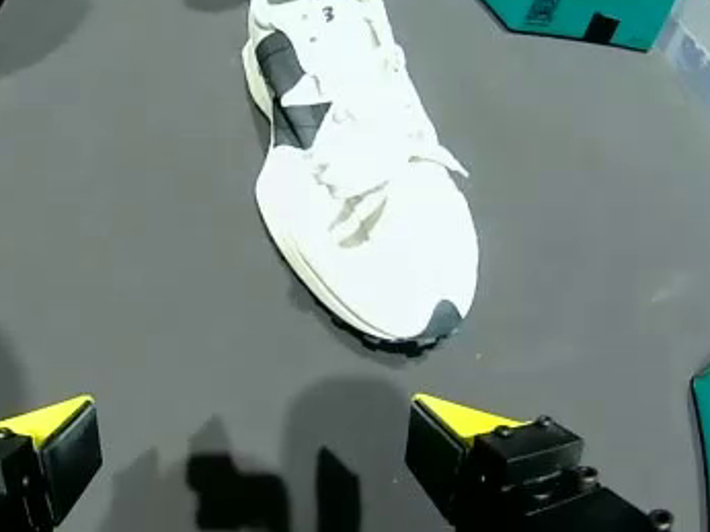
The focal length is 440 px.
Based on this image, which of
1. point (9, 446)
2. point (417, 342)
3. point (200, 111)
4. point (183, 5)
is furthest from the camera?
point (183, 5)

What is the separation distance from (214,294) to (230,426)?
0.255ft

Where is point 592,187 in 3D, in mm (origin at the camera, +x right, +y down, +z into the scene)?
(211, -63, 336)

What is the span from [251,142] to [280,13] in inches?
3.90

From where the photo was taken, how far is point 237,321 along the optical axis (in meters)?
0.24

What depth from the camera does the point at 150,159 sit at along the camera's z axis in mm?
279

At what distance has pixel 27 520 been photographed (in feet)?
0.18

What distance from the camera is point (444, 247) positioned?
210 mm

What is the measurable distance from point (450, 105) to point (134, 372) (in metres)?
0.31

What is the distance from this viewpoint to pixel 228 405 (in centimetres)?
21.8

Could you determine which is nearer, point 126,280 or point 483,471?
point 483,471

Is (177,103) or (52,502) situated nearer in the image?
(52,502)

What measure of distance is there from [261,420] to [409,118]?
17.8 centimetres

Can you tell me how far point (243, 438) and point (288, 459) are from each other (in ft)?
0.09

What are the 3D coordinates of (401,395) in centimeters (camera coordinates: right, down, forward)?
(2.8, 7.2, 23.7)

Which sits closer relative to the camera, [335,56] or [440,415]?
[440,415]

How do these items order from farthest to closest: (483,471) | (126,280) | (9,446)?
(126,280) → (483,471) → (9,446)

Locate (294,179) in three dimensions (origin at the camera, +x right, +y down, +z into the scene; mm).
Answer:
(-32, -47, 230)

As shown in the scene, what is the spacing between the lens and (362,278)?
207 millimetres

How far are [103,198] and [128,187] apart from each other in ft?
0.06

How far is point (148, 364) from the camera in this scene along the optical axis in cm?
21.9

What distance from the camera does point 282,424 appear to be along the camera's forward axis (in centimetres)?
21.9

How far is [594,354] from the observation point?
0.877 ft
